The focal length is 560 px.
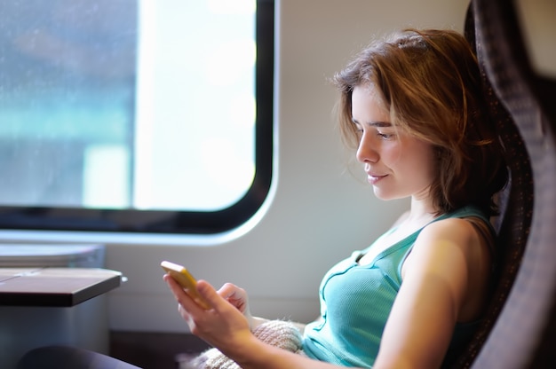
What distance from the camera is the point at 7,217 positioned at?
5.62 ft

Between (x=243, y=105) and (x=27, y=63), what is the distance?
70 cm

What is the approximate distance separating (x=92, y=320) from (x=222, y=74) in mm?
798

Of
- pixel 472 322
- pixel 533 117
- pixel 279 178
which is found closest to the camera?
pixel 533 117

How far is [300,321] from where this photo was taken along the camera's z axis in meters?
1.53

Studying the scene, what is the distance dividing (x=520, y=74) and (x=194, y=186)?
1313 mm

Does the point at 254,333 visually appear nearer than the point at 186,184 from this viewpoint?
Yes

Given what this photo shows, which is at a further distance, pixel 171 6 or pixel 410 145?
pixel 171 6

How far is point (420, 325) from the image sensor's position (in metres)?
0.80

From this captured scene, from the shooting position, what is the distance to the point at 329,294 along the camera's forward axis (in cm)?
107

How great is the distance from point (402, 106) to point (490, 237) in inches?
10.7

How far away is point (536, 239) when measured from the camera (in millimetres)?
560

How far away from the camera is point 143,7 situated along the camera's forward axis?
1.73m

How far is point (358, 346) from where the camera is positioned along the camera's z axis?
3.33ft

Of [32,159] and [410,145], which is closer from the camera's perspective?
[410,145]

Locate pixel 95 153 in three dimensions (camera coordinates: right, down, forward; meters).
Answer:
(-0.58, -0.10, 1.77)

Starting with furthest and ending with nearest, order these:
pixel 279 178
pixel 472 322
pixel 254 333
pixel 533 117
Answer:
pixel 279 178, pixel 254 333, pixel 472 322, pixel 533 117

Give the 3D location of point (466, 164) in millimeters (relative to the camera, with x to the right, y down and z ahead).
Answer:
(339, -36, 1011)

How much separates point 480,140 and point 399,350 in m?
0.43

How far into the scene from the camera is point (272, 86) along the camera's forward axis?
1610 millimetres

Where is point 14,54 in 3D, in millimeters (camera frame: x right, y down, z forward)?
(-826, -408, 1763)

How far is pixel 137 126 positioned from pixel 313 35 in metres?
0.64

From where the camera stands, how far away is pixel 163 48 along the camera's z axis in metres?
1.75
